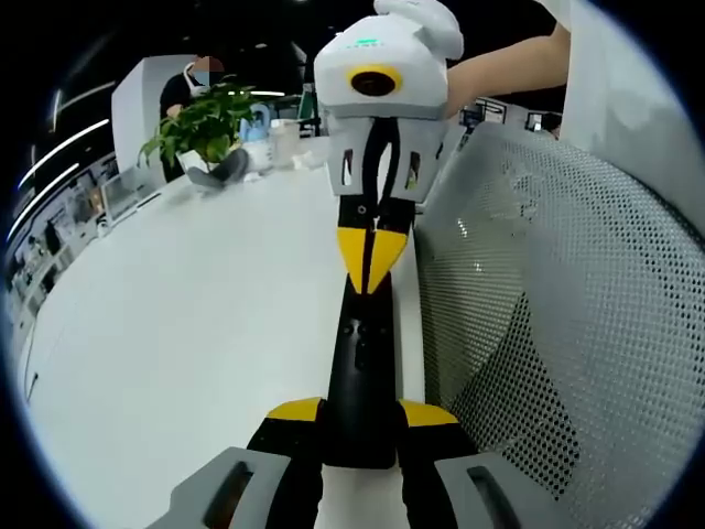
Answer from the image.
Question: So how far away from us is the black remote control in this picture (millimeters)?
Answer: 126mm

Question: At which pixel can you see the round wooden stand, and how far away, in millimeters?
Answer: I can't spot any round wooden stand.

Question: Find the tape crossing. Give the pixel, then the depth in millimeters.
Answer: I can't find the tape crossing in this picture.

